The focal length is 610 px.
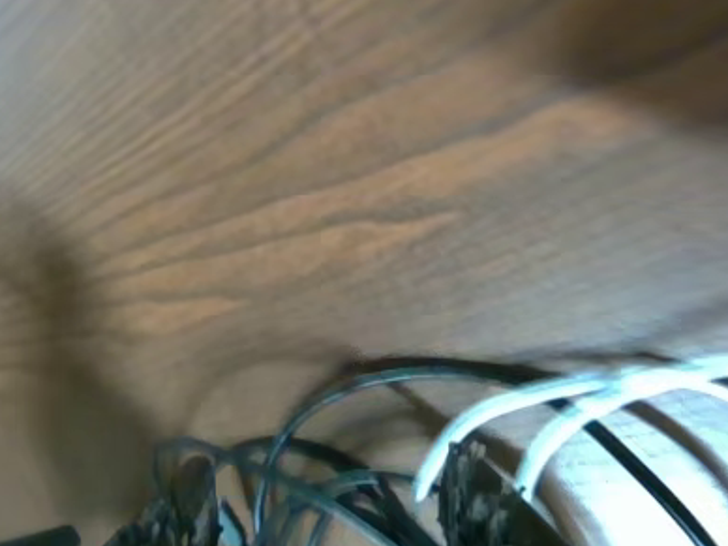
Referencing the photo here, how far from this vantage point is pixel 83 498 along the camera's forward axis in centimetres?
35.1

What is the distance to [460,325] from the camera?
0.667 ft

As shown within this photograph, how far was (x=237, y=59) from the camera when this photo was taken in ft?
0.78

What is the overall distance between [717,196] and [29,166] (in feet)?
1.09

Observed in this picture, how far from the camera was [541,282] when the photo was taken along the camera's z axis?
0.614 feet

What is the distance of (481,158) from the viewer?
192 millimetres

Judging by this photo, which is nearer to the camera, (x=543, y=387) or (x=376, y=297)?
(x=543, y=387)

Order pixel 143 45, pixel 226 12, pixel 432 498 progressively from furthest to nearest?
pixel 143 45, pixel 226 12, pixel 432 498

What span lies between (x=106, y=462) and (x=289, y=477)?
0.466 ft

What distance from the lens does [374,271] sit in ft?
0.72

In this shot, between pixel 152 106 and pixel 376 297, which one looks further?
pixel 152 106

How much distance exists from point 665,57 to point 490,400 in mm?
110

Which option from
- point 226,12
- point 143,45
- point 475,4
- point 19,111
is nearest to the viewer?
point 475,4

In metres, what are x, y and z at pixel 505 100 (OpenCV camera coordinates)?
(0.042, -0.051, 0.185)

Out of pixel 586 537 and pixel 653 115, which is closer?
pixel 653 115

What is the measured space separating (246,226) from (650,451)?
0.16 m

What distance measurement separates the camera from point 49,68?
1.013 feet

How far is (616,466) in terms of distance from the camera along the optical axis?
7.20 inches

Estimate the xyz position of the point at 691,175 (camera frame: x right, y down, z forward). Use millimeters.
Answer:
(83, -25, 163)

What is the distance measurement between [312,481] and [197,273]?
0.10 metres

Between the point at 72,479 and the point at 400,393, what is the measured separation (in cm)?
25.0

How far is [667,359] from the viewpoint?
172mm

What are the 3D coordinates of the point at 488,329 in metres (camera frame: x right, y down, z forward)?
(0.039, 0.018, 0.198)
